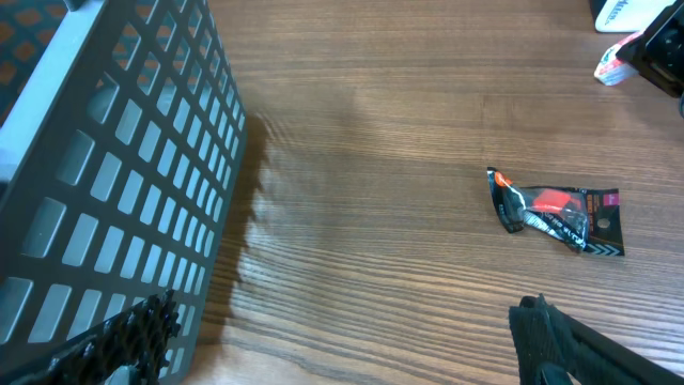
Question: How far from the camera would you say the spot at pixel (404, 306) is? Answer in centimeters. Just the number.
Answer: 35.3

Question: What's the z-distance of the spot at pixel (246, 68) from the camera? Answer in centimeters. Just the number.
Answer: 49.3

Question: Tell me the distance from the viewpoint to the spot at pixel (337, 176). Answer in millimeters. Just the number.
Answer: 416

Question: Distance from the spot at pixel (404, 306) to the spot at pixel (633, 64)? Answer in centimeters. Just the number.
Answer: 33.8

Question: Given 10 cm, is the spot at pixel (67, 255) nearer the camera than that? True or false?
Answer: false

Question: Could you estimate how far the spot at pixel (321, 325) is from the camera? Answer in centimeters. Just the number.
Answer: 35.5

